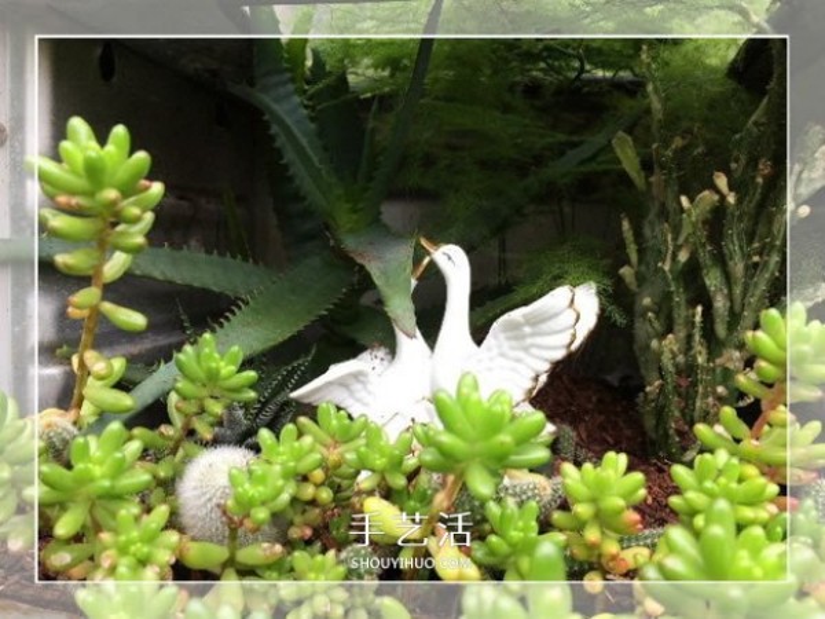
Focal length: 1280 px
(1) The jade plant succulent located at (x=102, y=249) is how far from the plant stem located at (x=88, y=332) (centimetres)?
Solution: It's about 3.7 cm.
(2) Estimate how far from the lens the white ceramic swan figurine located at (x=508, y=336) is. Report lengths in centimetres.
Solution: Roughly 52.6 cm from the viewpoint.
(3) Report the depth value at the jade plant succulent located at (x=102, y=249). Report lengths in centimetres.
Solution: Around 46.2 cm.
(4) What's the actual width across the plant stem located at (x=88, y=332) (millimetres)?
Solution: I'd put it at 4 mm.
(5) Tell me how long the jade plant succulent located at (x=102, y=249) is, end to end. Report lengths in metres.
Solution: 0.105 m or so.
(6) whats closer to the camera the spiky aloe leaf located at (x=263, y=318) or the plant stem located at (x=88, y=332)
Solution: Pretty sure it's the plant stem.
